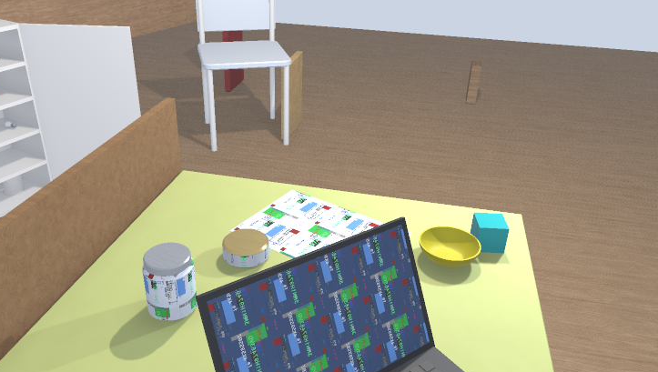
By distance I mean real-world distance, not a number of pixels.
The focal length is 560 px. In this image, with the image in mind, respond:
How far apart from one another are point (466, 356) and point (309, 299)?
27.6cm

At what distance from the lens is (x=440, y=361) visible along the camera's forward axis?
80.9 cm

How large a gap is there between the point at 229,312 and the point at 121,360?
0.248 m

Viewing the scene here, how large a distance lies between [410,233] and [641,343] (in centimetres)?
110.3

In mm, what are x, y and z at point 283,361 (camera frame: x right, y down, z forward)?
(-57, 219, 698)

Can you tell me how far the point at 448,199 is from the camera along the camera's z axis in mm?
2512

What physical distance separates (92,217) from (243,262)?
282 millimetres

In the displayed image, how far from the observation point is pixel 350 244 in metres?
0.762

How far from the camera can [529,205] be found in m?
2.498

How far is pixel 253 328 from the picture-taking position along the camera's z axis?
678 mm

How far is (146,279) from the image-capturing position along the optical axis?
2.761 ft

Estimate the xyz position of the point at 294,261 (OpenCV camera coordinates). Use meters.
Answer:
(-0.044, 0.097, 0.713)

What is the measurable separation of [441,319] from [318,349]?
264mm

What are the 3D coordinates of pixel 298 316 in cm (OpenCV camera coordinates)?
(-3.8, 16.6, 71.3)

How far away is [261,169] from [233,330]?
2062 millimetres

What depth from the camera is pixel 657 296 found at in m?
1.969

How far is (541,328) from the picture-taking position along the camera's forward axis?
35.27 inches

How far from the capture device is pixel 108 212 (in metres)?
1.040
